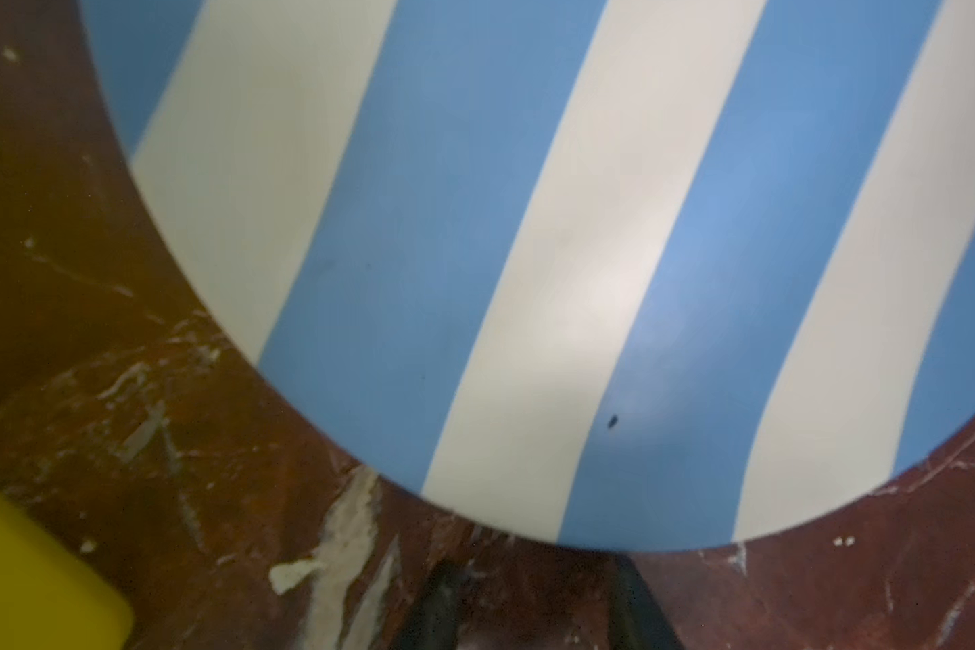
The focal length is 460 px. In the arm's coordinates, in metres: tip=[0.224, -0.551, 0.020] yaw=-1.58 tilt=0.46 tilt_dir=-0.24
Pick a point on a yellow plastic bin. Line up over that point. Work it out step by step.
Yellow plastic bin: at (8, 626)
Spot straight below the gripper: (526, 566)
Gap right in the picture ≈ -0.090 m
Gap up in the picture ≈ 0.003 m
Picture right, in the arm's axes = (cos(yaw), sin(yaw)) = (cos(-1.58), sin(-1.58)) = (-0.009, -1.000)
Picture up, in the arm's axes = (-sin(yaw), cos(yaw)) = (1.000, -0.009)
Move = gap right * picture right + gap up * picture up = -0.090 * (-0.009, -1.000) + 0.003 * (1.000, -0.009) = (0.004, 0.090) m
Goal = tip + move = (0.224, -0.551) + (0.004, 0.090) = (0.228, -0.461) m
Distance to move = sqrt(0.004^2 + 0.090^2) = 0.090 m
Already lined up (within 0.02 m)? 0.090 >= 0.02, so no
